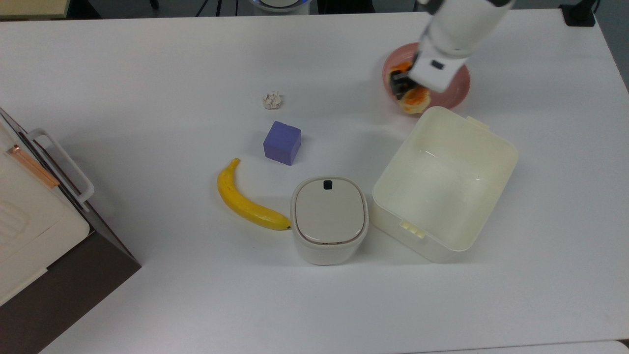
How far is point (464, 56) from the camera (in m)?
0.69
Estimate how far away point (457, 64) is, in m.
0.69
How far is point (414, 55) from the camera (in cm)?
78.2
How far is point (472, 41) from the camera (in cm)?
64.5
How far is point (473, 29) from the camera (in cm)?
61.8
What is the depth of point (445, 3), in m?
0.62
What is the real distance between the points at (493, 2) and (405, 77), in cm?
24.9
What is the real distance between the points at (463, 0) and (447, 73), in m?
0.13
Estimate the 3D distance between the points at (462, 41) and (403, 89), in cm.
21.4
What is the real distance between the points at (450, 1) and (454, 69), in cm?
11.9
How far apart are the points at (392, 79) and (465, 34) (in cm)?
20.3
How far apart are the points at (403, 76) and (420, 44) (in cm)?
9.7
